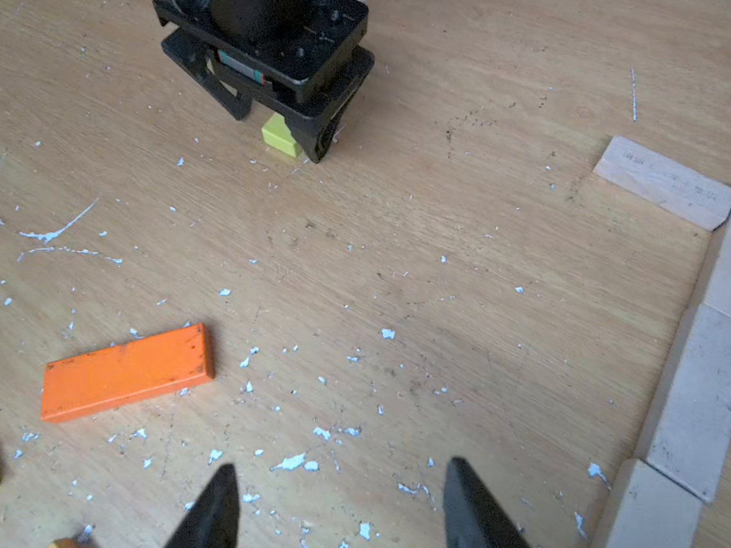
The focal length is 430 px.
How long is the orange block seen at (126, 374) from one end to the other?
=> 0.094 m.
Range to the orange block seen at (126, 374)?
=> 0.236 m.
